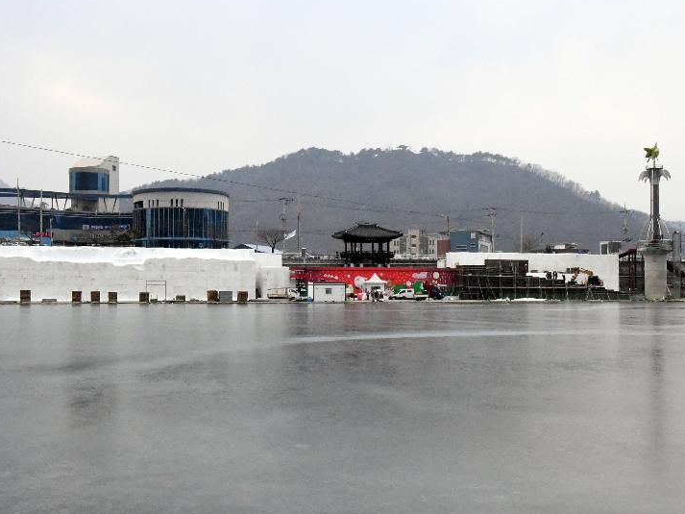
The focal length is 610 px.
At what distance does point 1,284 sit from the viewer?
44450 mm

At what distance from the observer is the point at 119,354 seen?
14.7 meters

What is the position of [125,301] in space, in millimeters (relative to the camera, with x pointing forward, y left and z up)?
(46779, 16920, -3447)

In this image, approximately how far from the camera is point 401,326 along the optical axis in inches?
968

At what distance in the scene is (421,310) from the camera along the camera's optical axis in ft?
126

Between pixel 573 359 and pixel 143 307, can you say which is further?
pixel 143 307

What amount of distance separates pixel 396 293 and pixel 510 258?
1411 cm

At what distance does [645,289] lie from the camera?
60.6 metres

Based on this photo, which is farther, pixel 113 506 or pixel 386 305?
pixel 386 305

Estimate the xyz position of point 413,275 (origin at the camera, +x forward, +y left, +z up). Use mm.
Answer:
(57390, -6663, -1722)

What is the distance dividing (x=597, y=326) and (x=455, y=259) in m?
36.6

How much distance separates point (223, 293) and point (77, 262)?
11.5m

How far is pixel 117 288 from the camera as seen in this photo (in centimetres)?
4710

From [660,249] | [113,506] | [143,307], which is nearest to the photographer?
[113,506]

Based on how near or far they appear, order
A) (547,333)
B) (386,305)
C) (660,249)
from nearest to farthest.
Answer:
(547,333) < (386,305) < (660,249)

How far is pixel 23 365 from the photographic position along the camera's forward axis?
12589 millimetres

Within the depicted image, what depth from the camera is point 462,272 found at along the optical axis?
58249mm

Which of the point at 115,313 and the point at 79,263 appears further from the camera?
the point at 79,263

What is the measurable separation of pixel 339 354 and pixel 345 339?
3.62m

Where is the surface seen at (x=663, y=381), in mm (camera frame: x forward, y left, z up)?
(11391, -5899, -2300)

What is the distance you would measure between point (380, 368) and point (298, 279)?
42290mm

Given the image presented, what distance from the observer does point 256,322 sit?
25806mm

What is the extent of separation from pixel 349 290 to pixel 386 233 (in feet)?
30.6
